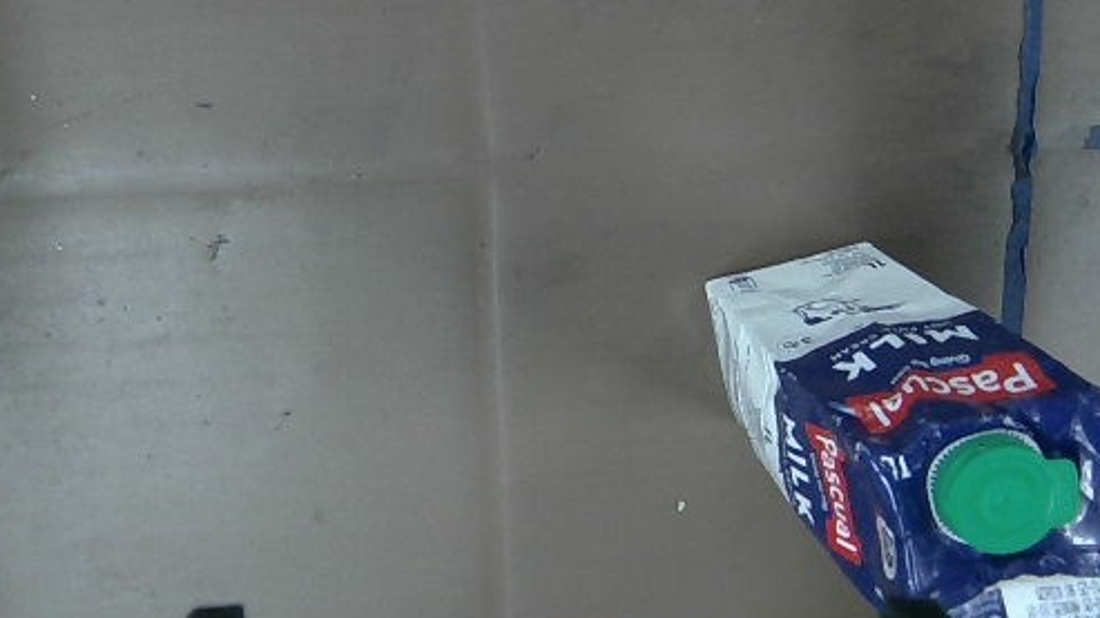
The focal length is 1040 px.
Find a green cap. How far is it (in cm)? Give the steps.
Location: (998, 496)
Edges: (931, 493), (1078, 493)
Span in the image = 1078 - 931 = 147 px
Real span ~ 3.8 cm
Distance from the camera = focal length * real span / span in the image = 1040 * 3.8 / 147 = 26.9 cm
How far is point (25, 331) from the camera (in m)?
0.464
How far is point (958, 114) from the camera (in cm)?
45.0
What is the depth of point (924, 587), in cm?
28.7
